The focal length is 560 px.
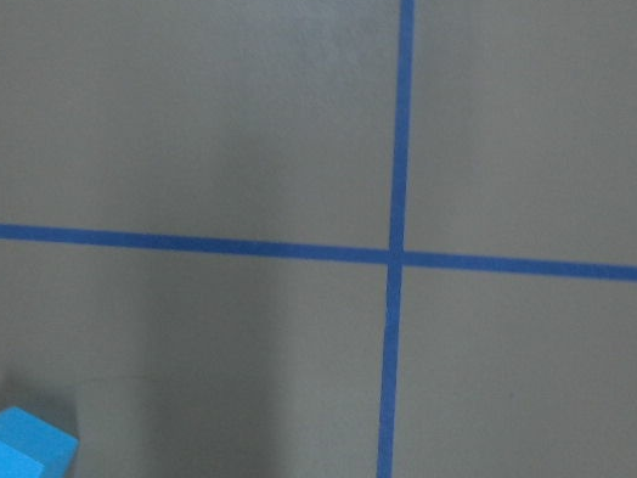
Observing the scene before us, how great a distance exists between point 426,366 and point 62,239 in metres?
0.260

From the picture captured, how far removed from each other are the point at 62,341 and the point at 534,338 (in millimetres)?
316

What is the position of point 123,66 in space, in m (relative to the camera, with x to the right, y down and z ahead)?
(-0.135, -0.120, 0.385)

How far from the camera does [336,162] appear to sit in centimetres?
38.1

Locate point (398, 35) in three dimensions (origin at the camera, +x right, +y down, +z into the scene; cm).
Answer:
(5.5, -14.1, 38.4)

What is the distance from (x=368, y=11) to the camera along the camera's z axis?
385 mm

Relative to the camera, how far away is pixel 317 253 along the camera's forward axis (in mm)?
379

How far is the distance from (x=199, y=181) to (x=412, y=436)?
22.2 cm

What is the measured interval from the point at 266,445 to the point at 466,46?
0.302 metres

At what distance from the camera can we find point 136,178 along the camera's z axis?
38.2 centimetres

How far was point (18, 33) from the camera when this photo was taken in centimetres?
38.6

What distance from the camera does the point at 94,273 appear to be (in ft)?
1.246

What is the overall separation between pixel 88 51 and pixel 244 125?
122 mm

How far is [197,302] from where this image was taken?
0.379 m

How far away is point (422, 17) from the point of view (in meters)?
0.384

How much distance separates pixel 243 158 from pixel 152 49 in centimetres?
10.0

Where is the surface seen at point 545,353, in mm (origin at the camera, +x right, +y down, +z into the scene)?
(151, 76, 376)

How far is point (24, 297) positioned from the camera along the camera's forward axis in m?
0.380
